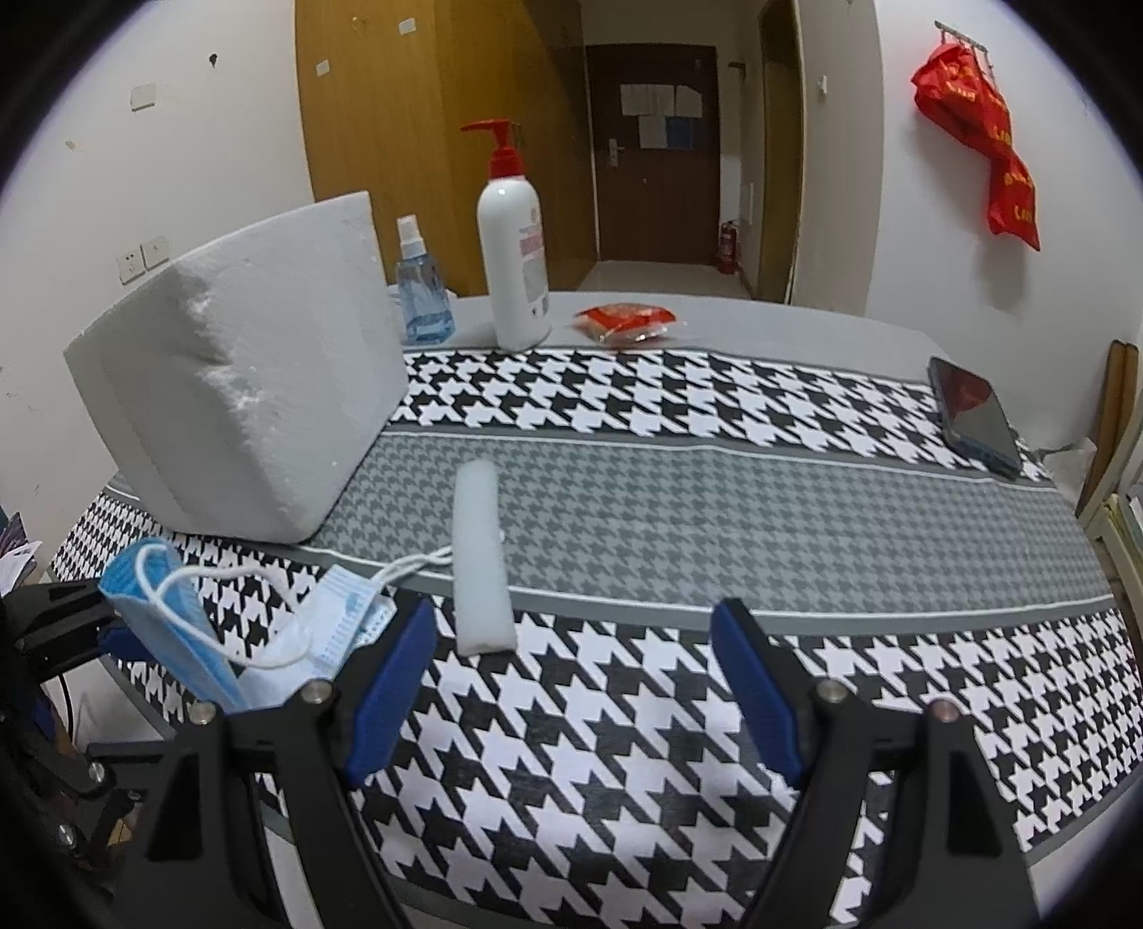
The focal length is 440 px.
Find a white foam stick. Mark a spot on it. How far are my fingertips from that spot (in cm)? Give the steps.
Where the fingertips would meet: at (576, 606), depth ≈ 12.9 cm
White foam stick: at (481, 557), depth ≈ 18.4 cm
Forward = object depth - fingertip depth = 18.4 - 12.9 = 5.5 cm
Right of the fingertips ≈ -4.0 cm
Down from the fingertips ≈ -0.6 cm
Straight-line distance = √(forward² + right² + down²) = √(5.5² + (-4.0)² + (-0.6)²) = 6.8 cm
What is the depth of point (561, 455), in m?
0.246
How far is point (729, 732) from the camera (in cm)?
12.6
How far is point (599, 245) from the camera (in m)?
3.410
